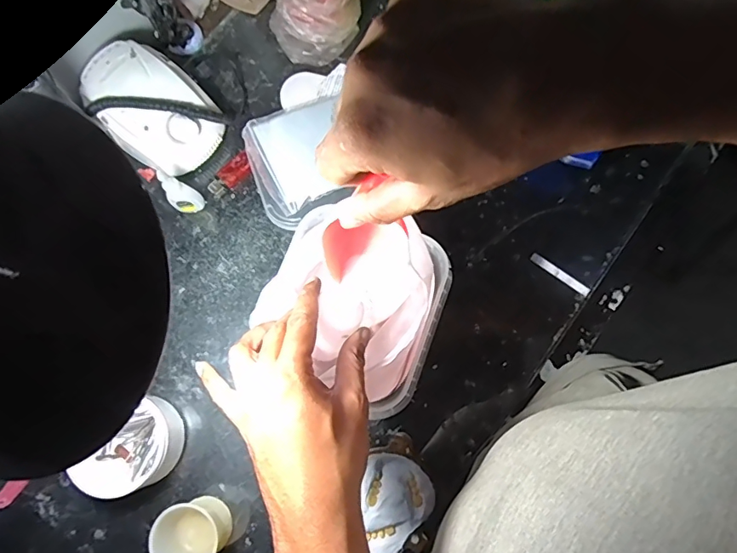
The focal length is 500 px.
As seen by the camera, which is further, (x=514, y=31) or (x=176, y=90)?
(x=176, y=90)

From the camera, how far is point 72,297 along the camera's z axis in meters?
0.174

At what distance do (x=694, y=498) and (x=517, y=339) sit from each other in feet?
1.138

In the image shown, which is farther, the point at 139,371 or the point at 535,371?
the point at 535,371

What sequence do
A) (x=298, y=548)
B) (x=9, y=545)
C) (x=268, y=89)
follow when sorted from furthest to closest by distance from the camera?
1. (x=268, y=89)
2. (x=9, y=545)
3. (x=298, y=548)

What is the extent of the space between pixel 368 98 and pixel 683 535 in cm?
20.1

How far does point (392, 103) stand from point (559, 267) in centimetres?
42.9

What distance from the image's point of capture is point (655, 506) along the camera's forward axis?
0.667 ft

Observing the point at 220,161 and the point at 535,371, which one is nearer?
the point at 535,371

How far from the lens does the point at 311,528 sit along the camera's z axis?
275mm

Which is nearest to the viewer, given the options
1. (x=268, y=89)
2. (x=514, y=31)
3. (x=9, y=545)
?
(x=514, y=31)

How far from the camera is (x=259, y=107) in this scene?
1.987 ft

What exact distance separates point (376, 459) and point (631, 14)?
0.417 m

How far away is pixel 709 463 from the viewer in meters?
0.198

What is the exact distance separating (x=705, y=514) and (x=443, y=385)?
0.349m

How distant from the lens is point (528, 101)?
17.7 centimetres

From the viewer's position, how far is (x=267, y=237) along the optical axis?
0.570 m

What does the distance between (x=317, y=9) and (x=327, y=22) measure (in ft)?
0.071

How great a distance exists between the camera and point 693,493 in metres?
0.194

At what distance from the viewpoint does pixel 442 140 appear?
186 mm

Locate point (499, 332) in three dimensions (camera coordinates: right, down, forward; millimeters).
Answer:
(143, 61, 540)

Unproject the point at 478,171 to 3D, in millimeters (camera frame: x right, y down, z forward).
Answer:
(43, -41, 194)

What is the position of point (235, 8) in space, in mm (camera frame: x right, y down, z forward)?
(-174, -349, 646)
